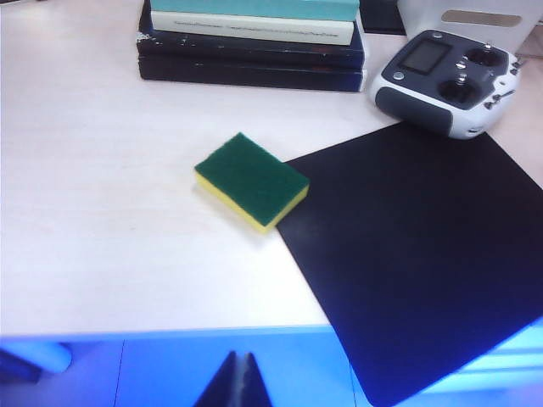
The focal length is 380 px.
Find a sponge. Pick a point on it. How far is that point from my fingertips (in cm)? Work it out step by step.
Where the fingertips would meet: pixel (241, 358), depth ≈ 9.5 cm
Sponge: pixel (260, 186), depth ≈ 39.3 cm
Ahead = object depth − fingertip depth = 39.3 − 9.5 = 29.8 cm
Right of the fingertips ≈ -0.9 cm
Down from the fingertips ≈ -5.6 cm
Total distance = √(ahead² + right² + down²) = √(29.8² + (-0.9)² + (-5.6)²) = 30.3 cm
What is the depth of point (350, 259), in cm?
38.9
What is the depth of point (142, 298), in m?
0.351
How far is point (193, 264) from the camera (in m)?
0.373
